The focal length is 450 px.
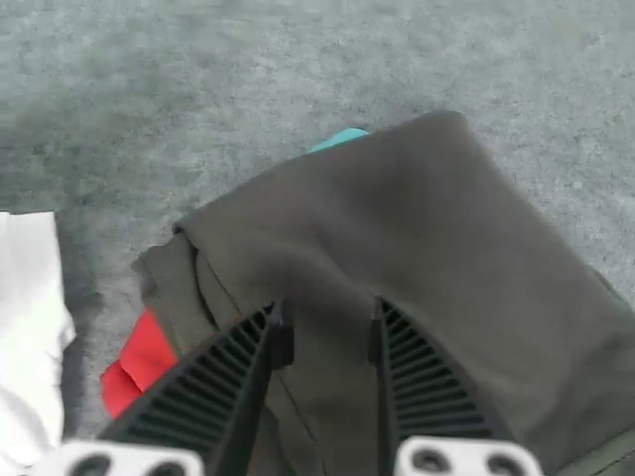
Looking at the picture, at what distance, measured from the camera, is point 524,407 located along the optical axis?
6.95 inches

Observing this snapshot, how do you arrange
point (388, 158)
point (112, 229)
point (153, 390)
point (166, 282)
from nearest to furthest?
point (153, 390)
point (166, 282)
point (388, 158)
point (112, 229)

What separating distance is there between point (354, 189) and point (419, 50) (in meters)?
0.152

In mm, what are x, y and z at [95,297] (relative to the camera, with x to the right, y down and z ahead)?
(-119, 30, 231)

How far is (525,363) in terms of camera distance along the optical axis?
0.619 feet

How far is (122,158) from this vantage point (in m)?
0.245

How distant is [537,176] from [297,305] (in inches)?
8.51

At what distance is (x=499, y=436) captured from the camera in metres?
0.080

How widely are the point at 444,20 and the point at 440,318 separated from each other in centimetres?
22.4

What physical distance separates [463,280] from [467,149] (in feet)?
0.217

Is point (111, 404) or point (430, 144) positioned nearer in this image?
point (111, 404)

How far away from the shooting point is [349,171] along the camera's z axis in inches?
7.99

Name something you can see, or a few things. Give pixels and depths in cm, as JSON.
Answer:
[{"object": "dark shirt", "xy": [426, 259], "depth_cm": 19.7}]

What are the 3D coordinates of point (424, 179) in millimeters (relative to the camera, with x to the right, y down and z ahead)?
(45, -27, 209)

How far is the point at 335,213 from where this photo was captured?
19.3 centimetres

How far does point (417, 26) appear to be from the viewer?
30.3 cm

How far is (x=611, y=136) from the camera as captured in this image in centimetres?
32.1

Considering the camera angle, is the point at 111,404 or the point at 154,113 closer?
the point at 111,404
